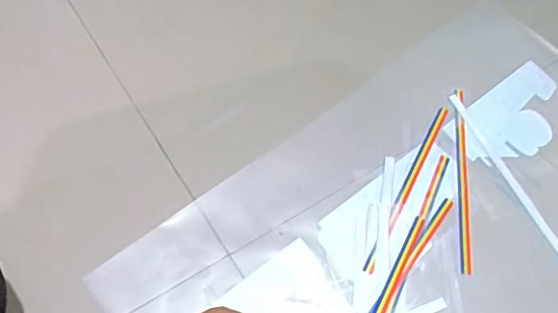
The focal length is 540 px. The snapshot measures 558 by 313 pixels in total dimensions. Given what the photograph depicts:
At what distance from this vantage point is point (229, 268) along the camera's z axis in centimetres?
51.4

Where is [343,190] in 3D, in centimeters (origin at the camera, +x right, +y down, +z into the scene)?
(6.8, 3.6, 56.3)

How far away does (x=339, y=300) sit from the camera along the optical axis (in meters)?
0.50

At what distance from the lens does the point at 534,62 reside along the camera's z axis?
2.163ft

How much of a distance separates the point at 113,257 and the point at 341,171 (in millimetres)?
246

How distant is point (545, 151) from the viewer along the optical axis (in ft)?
1.98

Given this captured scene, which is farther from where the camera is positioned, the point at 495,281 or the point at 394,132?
the point at 394,132

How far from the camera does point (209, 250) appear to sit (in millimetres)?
518

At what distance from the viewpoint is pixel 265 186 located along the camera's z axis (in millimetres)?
559

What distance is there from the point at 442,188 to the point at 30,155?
1.422 feet

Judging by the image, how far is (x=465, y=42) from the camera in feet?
2.11

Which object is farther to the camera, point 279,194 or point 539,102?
point 539,102

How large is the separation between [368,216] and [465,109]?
0.18m

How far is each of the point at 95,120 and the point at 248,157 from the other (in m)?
0.17

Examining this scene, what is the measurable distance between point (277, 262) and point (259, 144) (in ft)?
0.44

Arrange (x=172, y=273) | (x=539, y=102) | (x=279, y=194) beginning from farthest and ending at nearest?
(x=539, y=102) > (x=279, y=194) > (x=172, y=273)

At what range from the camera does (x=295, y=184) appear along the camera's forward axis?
56.4 cm

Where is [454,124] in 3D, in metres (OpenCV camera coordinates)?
(0.199, -0.036, 0.610)

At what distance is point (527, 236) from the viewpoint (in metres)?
0.55

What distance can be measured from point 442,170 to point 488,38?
19.1 cm

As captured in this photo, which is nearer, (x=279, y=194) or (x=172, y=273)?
(x=172, y=273)

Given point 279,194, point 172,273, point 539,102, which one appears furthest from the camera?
point 539,102

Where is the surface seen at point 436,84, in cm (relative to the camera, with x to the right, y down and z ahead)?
(18.3, -8.3, 62.6)
